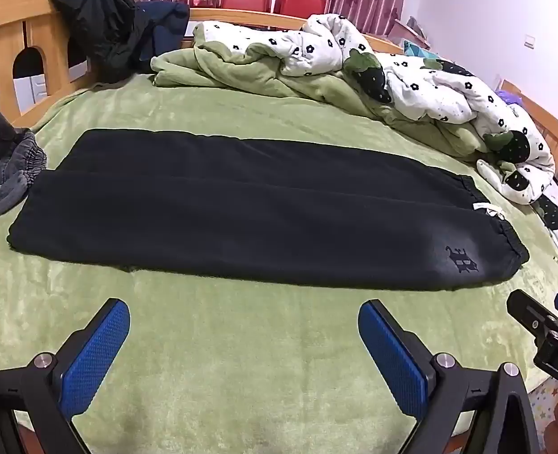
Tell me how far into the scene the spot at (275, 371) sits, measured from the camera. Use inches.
Around 9.3 in
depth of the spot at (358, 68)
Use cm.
Around 73.0 cm
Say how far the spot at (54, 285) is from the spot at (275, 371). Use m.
Around 0.261 m
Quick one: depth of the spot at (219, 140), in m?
Around 0.495 m
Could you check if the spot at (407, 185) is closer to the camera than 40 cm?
No
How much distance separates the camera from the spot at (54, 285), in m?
Around 0.234 m
